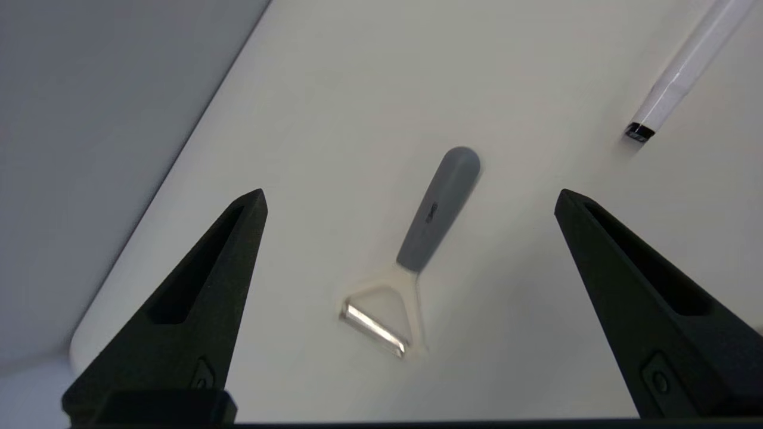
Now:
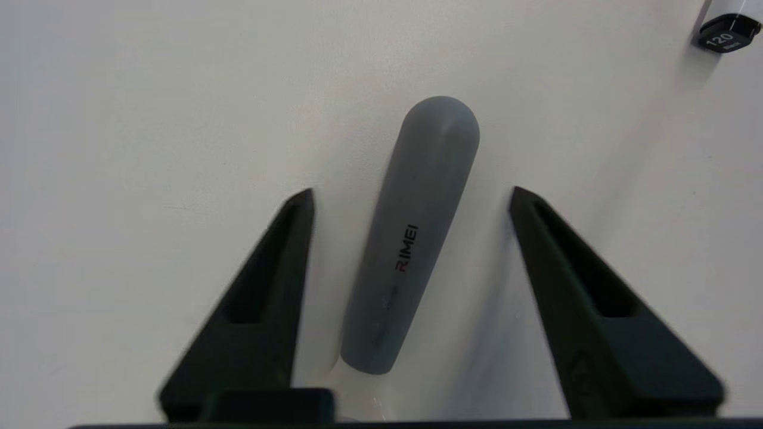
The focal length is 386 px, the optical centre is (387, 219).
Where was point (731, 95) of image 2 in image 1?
[648, 168]
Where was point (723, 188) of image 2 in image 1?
[634, 222]
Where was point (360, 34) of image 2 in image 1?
[440, 110]
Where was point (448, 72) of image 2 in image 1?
[480, 134]
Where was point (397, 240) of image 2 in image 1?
[430, 208]
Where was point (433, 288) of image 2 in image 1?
[451, 241]
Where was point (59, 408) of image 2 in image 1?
[279, 256]
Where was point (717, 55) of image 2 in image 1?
[643, 144]
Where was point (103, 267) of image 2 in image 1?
[308, 198]
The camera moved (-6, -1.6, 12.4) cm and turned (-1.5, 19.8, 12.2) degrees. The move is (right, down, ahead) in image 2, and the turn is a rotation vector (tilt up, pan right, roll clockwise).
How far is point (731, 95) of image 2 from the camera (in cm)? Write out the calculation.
Same point in image 1: (648, 168)
Lens distortion: small
Without the rotation = (648, 168) rotated by (1.5, -19.8, -12.2) degrees = (472, 132)
Parallax in x = 472 - 731 = -259 px
Pixels from centre = 472 - 387 = 85 px
Depth = (focal length * move right - pixels from centre * move ahead) / parallax = (386 * (-6) - 85 * 12.4) / (-259) = (-2316 - 1054) / (-259) = -3370 / (-259) = 13.0 cm
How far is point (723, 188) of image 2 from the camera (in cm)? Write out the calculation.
Same point in image 1: (634, 222)
Lens distortion: small
Without the rotation = (634, 222) rotated by (1.5, -19.8, -12.2) degrees = (471, 180)
Parallax in x = 471 - 723 = -252 px
Pixels from centre = 471 - 387 = 84 px
Depth = (focal length * move right - pixels from centre * move ahead) / parallax = (386 * (-6) - 84 * 12.4) / (-252) = (-2316 - 1041.6) / (-252) = -3357.6 / (-252) = 13.3 cm
